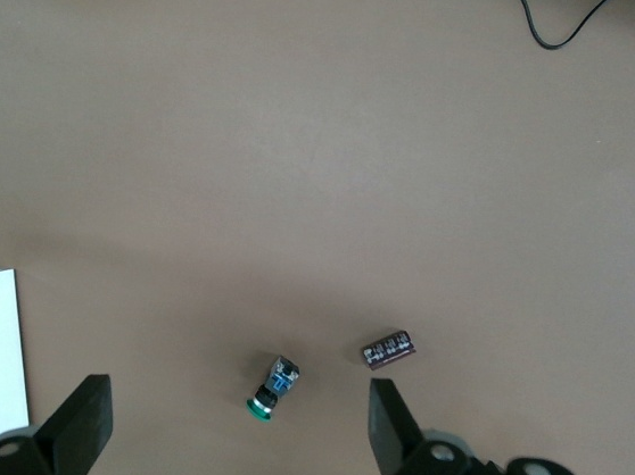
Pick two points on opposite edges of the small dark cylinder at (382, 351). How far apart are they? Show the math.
Physical size ≈ 6.5 cm
Edge pixels: (364, 360), (411, 339)
Size in pixels = sqrt((411 - 364)^2 + (360 - 339)^2) = 51 px
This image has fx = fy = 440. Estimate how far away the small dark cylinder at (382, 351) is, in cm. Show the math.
Distance = focal length * physical size / size in pixels = 440 * 6.5 / 51 = 56.1 cm
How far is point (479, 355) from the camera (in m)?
0.57
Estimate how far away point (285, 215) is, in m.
0.58
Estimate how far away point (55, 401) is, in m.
0.62
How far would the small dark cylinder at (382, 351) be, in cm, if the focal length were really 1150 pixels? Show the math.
Distance = focal length * physical size / size in pixels = 1150 * 6.5 / 51 = 146.6 cm
